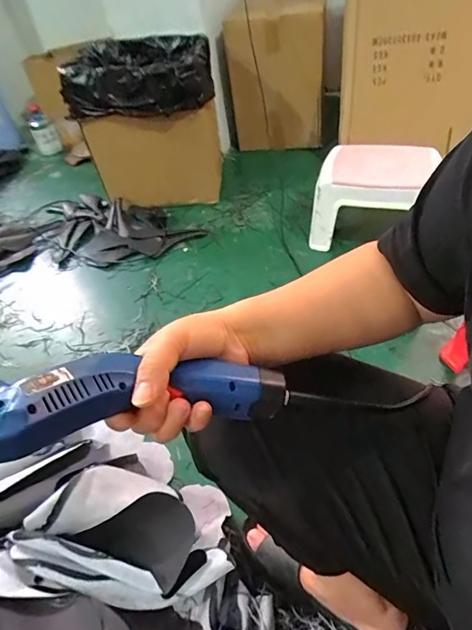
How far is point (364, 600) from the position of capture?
0.490 metres

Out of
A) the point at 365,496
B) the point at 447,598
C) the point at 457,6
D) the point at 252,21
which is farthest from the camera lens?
the point at 252,21

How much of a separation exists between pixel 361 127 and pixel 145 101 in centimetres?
64.8

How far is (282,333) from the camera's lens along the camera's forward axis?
13.95 inches

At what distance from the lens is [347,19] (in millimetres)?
1211

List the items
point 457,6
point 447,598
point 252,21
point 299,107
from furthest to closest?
point 299,107
point 252,21
point 457,6
point 447,598

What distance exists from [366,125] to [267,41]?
1.442 ft

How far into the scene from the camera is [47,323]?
42.27 inches

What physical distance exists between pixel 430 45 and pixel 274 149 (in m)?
0.541

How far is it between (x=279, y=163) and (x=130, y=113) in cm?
54.6

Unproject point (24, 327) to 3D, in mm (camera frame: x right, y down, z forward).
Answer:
(-541, 32, 1058)

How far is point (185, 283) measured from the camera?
1.128 meters

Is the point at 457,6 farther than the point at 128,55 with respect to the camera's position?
No

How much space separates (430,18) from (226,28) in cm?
59.9

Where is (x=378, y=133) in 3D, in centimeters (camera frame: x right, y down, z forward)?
(43.5, -55.4, 125.8)

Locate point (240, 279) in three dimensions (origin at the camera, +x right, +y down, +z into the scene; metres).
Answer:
(0.012, -0.094, 1.105)

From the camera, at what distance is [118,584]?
21.12 inches

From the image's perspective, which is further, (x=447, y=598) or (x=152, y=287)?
(x=152, y=287)

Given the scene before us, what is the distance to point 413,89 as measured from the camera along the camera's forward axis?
1.206 meters

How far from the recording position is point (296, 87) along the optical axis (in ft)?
4.786

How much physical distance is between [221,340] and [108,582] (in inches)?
16.41

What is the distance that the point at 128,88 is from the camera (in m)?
1.120

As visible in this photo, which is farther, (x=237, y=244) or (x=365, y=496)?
(x=237, y=244)
